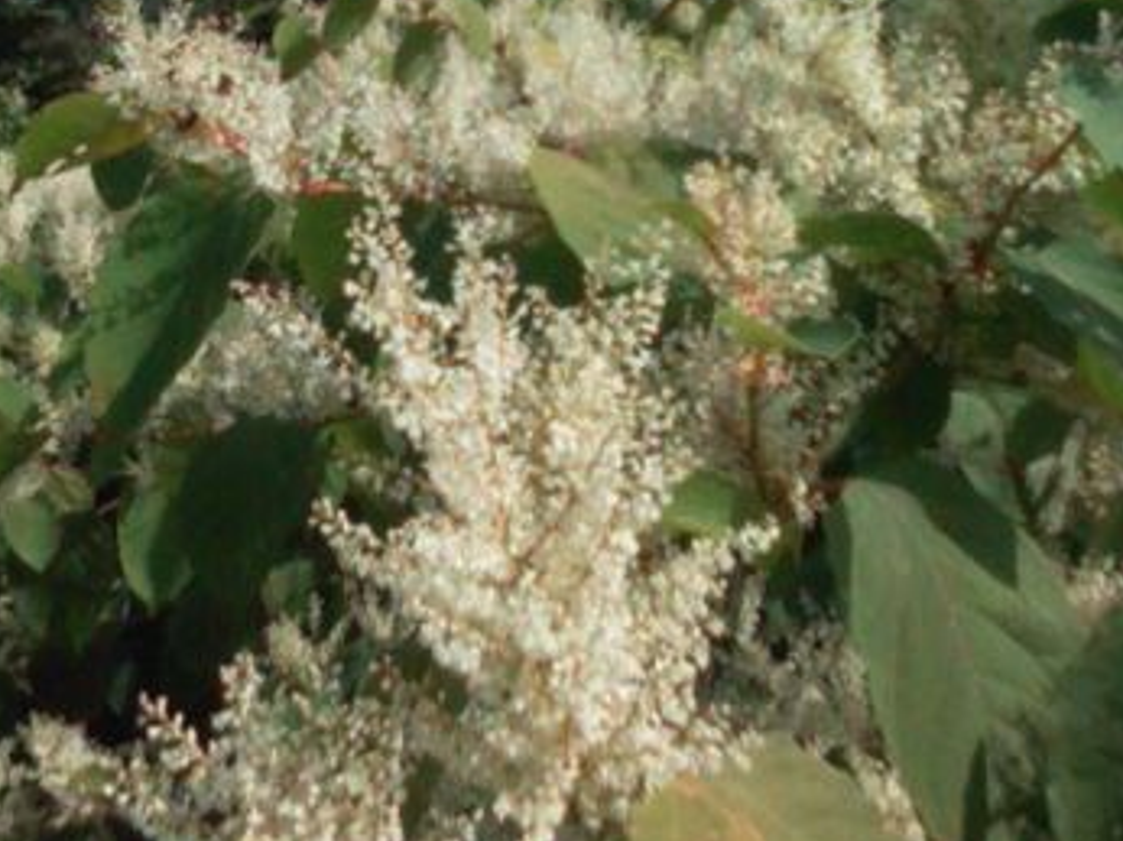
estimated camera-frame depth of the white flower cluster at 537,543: 24.8 in
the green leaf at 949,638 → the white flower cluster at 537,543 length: 4.7 in
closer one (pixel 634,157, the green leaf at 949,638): the green leaf at 949,638
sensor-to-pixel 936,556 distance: 27.5 in
